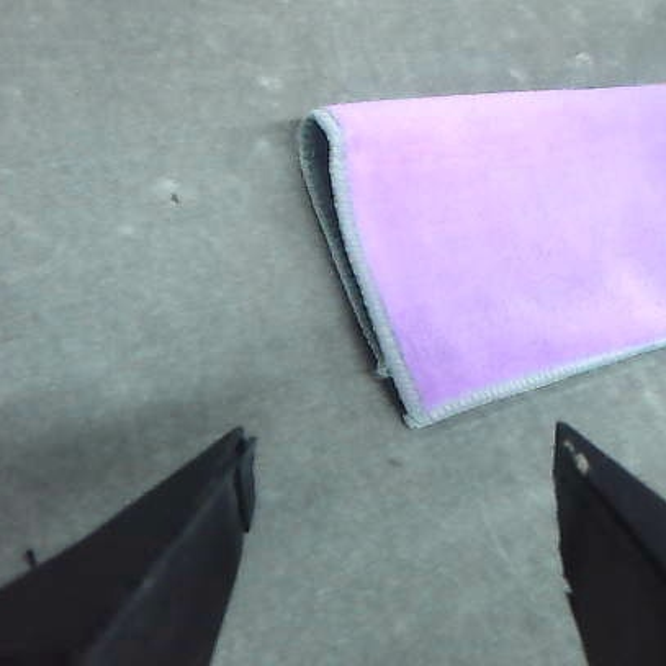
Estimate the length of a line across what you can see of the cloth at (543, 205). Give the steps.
Physical span ≈ 12.8 cm
Opposite edges: (508, 92), (594, 366)
Apparent span = sqrt((594 - 508)^2 + (366 - 92)^2) = 287 px
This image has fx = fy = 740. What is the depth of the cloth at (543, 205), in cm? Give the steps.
Depth = focal length * physical span / apparent span = 740 * 12.8 / 287 = 33.0 cm
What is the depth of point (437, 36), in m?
0.359
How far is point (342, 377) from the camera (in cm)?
26.6
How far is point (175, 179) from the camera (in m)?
0.275
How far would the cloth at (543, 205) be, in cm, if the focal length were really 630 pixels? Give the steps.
Depth = focal length * physical span / apparent span = 630 * 12.8 / 287 = 28.1 cm
